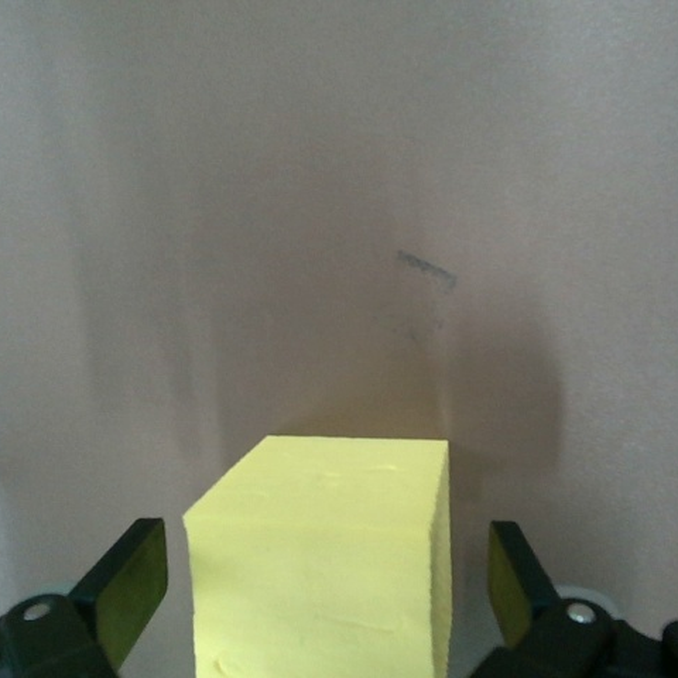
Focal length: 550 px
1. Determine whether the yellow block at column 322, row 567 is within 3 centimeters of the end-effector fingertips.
no
